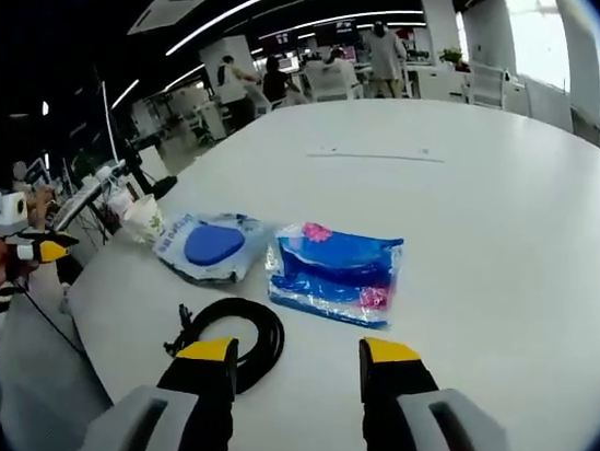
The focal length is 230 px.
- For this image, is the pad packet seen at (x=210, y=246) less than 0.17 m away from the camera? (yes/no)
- No
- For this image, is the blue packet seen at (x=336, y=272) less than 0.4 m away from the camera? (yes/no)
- Yes
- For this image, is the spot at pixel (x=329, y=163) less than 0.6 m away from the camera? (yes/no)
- Yes
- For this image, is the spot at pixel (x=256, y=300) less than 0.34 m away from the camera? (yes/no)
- Yes
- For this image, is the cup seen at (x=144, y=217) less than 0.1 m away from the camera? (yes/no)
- No
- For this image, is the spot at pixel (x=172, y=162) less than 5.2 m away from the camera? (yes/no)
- Yes
